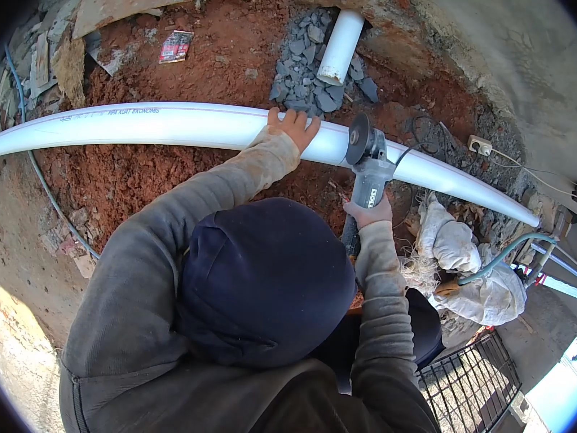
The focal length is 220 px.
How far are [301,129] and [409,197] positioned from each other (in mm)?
477

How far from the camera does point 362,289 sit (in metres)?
0.409

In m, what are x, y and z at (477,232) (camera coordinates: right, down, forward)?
(0.862, 0.073, 0.742)

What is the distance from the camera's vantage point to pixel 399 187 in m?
0.653

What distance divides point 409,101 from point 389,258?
78.7cm

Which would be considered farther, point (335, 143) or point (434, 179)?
point (434, 179)

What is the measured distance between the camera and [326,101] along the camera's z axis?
0.674 meters

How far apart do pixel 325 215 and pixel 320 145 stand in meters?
0.221

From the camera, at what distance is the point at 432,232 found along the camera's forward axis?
1.784ft

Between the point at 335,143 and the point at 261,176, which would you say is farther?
the point at 335,143

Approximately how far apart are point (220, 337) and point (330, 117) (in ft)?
2.450

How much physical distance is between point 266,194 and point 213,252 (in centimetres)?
45.5

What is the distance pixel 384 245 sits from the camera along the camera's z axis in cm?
35.9

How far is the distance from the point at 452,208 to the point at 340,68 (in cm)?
65.7

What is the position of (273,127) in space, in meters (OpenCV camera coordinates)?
(-0.027, -0.152, 0.359)

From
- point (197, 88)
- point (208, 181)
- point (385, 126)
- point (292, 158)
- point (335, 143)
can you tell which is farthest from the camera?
point (385, 126)

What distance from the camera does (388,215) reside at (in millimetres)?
400

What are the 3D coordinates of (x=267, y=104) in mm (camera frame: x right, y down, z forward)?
(-65, -339, 609)

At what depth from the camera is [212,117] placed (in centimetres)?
35.8

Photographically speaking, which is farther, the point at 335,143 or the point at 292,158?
the point at 335,143

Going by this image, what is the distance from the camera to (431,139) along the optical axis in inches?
23.10

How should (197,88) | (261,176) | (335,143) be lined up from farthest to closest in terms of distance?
(197,88) > (335,143) > (261,176)

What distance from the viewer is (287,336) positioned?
16.0 centimetres
